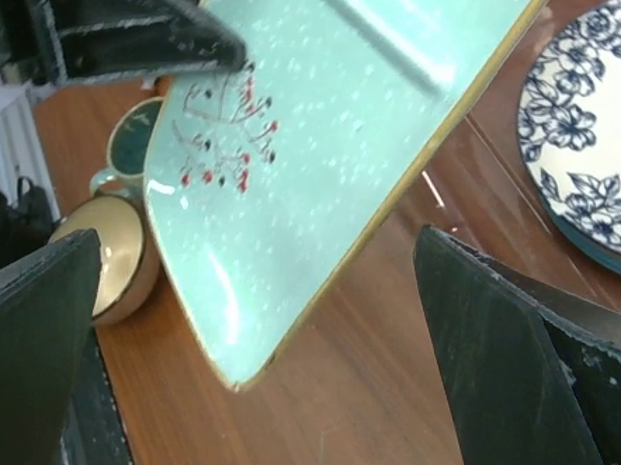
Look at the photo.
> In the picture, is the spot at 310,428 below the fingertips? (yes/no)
Yes.
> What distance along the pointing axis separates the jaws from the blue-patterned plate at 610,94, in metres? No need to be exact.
Approx. 0.21 m.
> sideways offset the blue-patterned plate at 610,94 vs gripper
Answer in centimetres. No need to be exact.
It's 25 cm right.
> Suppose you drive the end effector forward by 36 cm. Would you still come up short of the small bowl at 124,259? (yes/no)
No
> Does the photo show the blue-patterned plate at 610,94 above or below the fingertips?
The blue-patterned plate at 610,94 appears above the fingertips in the photo.
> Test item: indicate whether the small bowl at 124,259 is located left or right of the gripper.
Left.
